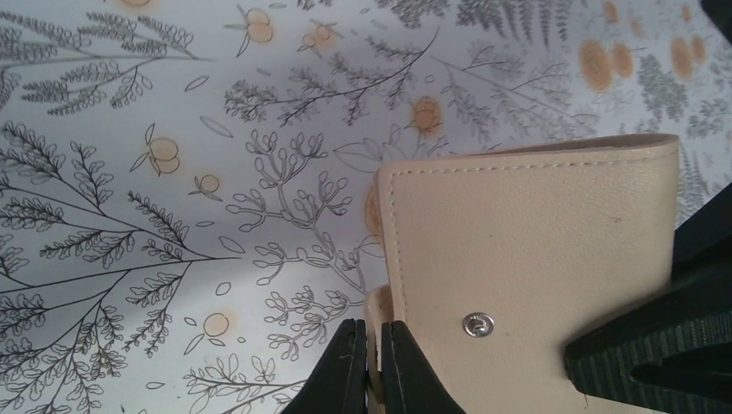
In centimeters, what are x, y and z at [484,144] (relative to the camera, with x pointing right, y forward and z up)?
(6.9, 22.0, 3.6)

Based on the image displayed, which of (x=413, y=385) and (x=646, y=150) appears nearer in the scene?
(x=413, y=385)

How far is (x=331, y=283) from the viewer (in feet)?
0.552

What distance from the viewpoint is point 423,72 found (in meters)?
0.203

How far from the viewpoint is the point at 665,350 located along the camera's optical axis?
0.321 feet

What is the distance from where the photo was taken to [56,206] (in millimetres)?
124

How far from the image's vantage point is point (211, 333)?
143mm

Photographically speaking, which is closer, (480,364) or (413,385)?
(413,385)

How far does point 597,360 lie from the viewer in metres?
0.105

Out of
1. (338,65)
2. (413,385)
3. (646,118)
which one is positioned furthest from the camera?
(646,118)

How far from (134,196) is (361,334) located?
0.339ft

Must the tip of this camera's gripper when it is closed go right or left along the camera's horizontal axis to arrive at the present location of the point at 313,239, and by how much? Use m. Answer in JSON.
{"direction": "left", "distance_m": 0.026}

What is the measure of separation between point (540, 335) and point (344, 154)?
0.363 ft

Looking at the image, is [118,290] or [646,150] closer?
[646,150]

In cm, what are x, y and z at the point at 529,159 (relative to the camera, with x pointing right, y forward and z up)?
(4.0, 9.1, 1.1)

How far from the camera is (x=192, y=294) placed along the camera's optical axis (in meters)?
0.141

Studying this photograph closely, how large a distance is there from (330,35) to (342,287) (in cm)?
11.9

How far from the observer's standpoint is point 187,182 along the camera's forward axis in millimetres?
144

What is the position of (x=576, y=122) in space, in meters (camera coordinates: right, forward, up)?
(0.149, 0.265, 0.060)

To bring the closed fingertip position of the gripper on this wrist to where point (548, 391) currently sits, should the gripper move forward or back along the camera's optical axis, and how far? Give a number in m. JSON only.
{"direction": "forward", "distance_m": 0.019}

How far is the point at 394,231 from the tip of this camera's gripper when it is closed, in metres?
0.029

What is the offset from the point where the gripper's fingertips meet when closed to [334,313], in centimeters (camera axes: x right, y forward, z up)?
(-1.7, 7.2, -1.4)

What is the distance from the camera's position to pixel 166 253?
0.453ft

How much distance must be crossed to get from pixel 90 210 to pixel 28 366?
5.2 cm

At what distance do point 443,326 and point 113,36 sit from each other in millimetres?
153

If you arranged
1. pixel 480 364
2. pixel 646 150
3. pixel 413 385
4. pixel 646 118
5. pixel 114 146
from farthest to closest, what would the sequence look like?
pixel 646 118
pixel 114 146
pixel 480 364
pixel 646 150
pixel 413 385

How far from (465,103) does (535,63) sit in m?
0.074
